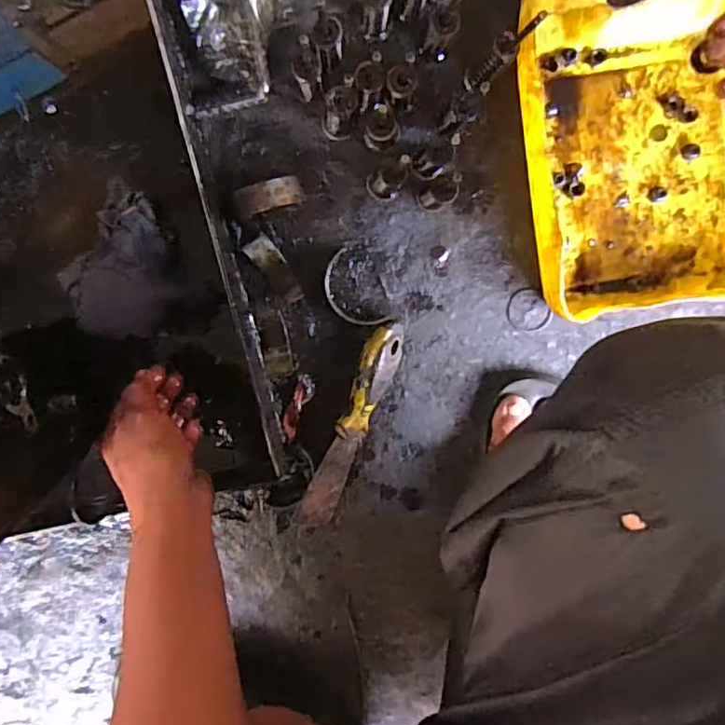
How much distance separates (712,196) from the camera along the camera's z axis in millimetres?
515

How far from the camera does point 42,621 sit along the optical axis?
569 millimetres

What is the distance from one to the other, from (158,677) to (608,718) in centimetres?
22.1

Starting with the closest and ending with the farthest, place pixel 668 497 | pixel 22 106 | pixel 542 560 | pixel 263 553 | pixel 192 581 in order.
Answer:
pixel 668 497, pixel 542 560, pixel 192 581, pixel 22 106, pixel 263 553

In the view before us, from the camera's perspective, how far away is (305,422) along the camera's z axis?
0.540 meters

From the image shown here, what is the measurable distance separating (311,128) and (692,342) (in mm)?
382

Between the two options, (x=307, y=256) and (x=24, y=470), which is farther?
(x=307, y=256)

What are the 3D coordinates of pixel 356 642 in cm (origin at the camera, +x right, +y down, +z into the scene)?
(-0.7, 26.9, 58.6)

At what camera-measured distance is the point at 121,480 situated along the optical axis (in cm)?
38.6

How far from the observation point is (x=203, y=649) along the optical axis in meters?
0.339

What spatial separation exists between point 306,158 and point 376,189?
67mm

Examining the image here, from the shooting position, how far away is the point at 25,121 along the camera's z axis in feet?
1.556

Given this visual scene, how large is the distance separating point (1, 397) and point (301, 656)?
1.246ft

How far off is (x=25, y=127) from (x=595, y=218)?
0.489 m

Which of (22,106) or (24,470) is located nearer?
(24,470)

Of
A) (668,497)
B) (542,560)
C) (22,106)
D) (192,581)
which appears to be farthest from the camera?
(22,106)

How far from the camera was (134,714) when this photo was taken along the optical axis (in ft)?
1.016

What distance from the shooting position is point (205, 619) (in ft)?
1.150

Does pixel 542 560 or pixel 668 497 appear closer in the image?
pixel 668 497

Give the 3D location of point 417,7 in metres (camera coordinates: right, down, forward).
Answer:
(0.043, -0.284, 0.466)

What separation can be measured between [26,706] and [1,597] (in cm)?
11.5

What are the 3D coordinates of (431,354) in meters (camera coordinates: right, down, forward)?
(0.062, -0.008, 0.540)

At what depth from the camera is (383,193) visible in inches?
20.31
